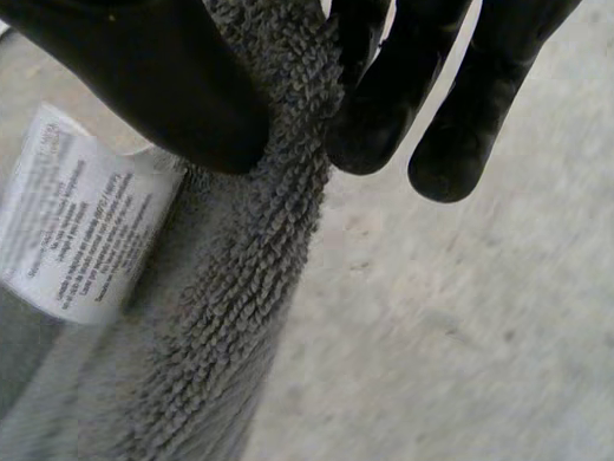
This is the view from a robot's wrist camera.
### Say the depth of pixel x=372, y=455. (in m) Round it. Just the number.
0.51

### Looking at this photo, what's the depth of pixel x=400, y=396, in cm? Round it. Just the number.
53

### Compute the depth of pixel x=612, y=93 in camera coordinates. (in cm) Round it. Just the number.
62

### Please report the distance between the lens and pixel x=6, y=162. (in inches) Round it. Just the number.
28

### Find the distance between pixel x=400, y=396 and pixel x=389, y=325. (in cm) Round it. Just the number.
8

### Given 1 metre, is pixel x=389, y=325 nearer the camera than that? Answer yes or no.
Yes.

